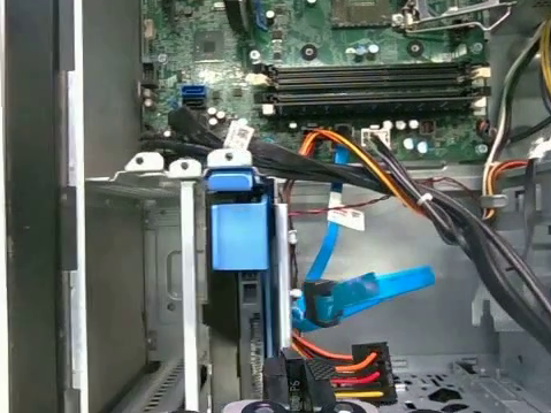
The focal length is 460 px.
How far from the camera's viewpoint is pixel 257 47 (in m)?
0.325

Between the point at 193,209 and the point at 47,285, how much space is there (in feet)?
0.200

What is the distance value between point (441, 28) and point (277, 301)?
0.755ft

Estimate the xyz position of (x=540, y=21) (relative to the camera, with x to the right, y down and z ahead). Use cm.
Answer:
(18.2, -12.7, 31.3)

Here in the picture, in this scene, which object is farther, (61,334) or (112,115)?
(112,115)

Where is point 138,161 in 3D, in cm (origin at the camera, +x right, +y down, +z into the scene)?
(-5.6, -1.8, 18.4)

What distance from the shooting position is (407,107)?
0.307m

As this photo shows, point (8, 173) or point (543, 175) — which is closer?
point (8, 173)

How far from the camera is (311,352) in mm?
237

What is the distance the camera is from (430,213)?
0.857 feet

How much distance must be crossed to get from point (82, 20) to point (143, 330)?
211mm

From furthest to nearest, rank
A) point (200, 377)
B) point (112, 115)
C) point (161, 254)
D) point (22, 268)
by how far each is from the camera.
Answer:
1. point (161, 254)
2. point (112, 115)
3. point (200, 377)
4. point (22, 268)

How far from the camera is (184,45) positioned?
0.326m

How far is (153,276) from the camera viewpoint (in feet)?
1.099

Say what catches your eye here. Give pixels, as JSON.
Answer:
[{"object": "blue data cable", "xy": [373, 290]}, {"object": "black power plug", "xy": [352, 365]}]

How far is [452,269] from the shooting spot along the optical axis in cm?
33.6

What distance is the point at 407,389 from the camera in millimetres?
299

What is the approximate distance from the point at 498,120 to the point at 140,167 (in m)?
0.254
